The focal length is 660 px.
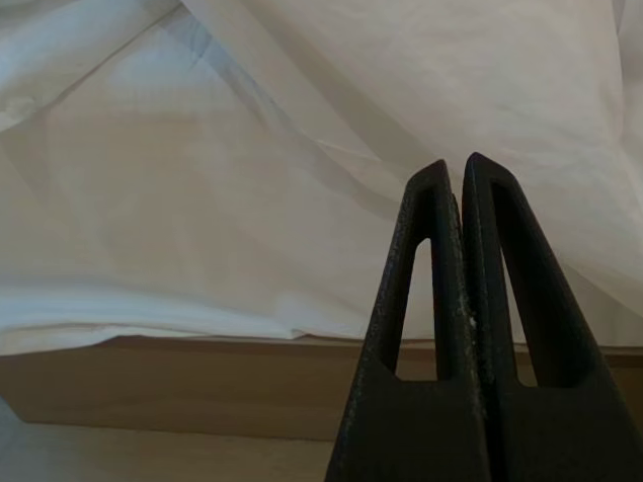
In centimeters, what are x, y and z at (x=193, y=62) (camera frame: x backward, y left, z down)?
(-47.6, 9.0, -12.8)

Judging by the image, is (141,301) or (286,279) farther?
(141,301)

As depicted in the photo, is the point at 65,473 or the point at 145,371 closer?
the point at 145,371

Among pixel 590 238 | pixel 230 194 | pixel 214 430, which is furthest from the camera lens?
pixel 214 430

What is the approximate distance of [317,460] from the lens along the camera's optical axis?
833 mm

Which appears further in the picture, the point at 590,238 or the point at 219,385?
the point at 219,385

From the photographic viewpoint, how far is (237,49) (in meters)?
0.40

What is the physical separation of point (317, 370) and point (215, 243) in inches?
8.07

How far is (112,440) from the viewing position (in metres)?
0.92

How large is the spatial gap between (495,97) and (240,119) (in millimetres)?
211

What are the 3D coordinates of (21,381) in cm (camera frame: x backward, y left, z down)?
(-87.8, 37.2, 17.5)

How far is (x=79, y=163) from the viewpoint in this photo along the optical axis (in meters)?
0.54

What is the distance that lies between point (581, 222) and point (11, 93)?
0.40m

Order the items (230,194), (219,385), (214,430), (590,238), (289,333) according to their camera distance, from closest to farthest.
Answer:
(590,238)
(230,194)
(289,333)
(219,385)
(214,430)

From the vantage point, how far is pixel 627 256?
32.3 centimetres

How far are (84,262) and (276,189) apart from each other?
217 mm

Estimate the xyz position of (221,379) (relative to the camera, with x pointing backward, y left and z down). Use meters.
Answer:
(-0.752, 0.108, 0.153)

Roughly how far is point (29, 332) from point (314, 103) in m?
0.39

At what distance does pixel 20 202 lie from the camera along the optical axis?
1.913 feet

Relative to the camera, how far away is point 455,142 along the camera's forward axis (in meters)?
0.34

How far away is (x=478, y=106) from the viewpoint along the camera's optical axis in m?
0.33

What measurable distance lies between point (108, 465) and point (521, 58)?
31.15 inches

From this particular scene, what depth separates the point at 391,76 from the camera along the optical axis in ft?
1.11
